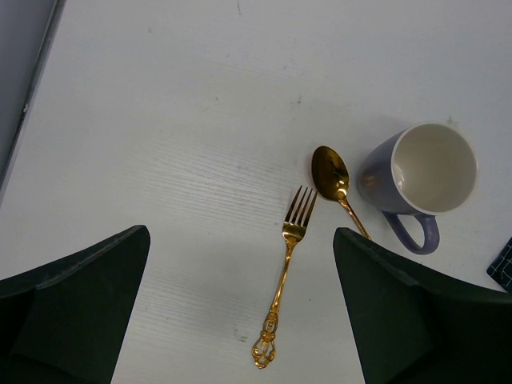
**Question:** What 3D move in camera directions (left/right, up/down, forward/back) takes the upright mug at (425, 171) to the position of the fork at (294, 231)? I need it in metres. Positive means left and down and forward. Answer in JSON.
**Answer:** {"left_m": 0.130, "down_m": 0.065, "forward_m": 0.032}

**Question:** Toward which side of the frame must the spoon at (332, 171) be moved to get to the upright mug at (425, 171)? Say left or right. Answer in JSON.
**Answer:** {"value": "right"}

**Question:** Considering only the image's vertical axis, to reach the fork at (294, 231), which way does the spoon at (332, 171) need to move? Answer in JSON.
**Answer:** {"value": "down"}

